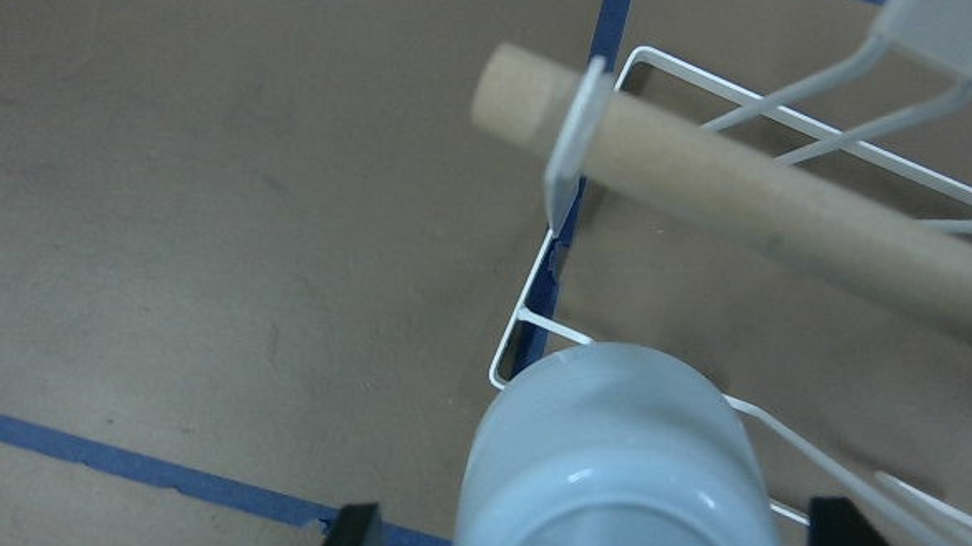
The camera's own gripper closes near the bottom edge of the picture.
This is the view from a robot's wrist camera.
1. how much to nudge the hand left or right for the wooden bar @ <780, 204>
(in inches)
Best guess: 0.9 in to the right.
